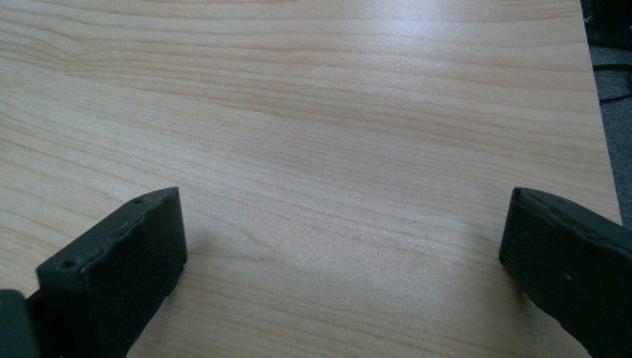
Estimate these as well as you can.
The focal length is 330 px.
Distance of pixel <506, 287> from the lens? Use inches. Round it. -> ~4 in
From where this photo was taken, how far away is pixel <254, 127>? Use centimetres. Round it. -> ~12 cm
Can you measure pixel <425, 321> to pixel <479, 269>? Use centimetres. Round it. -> ~2 cm
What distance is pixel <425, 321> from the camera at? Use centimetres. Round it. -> ~9 cm
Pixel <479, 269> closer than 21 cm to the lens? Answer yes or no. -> yes
